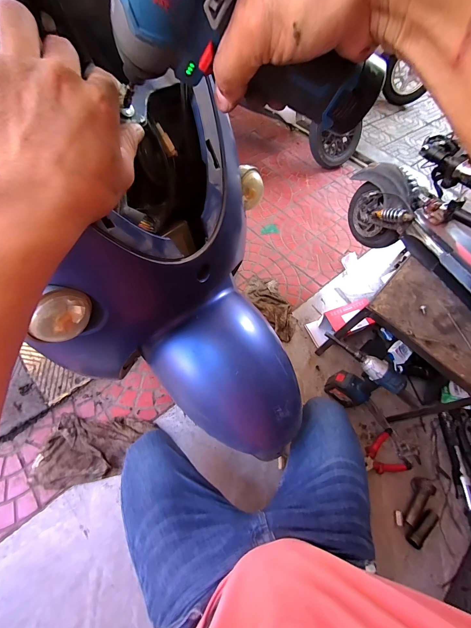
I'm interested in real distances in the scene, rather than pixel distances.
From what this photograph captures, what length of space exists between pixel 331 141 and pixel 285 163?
1.035 feet

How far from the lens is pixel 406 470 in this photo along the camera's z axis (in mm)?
856

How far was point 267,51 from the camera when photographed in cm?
15.9

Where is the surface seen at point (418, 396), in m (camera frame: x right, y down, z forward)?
(0.735, 0.332, 1.033)

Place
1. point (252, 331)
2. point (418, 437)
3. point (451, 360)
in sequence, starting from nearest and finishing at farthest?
point (252, 331) < point (451, 360) < point (418, 437)

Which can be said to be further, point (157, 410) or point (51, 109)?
point (157, 410)

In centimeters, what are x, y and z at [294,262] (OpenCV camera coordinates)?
(29.6, -25.7, 129.3)

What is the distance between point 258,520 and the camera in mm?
494

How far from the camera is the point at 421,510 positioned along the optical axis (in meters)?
0.795

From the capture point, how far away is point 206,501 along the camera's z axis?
531mm

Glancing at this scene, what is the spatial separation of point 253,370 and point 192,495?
338mm

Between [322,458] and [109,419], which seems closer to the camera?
[322,458]

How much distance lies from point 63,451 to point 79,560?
281 mm

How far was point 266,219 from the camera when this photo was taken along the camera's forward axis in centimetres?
144.4

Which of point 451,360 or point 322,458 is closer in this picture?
point 322,458

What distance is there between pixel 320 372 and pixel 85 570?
91.6cm

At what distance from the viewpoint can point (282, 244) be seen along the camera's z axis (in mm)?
1357

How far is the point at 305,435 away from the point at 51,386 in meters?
0.822

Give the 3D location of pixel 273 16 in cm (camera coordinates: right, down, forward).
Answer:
(2.1, -16.1, 14.4)

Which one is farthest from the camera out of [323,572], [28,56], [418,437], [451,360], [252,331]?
[418,437]

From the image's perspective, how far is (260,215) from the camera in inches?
57.26

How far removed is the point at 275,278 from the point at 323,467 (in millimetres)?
827

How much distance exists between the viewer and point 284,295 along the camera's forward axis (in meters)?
1.161
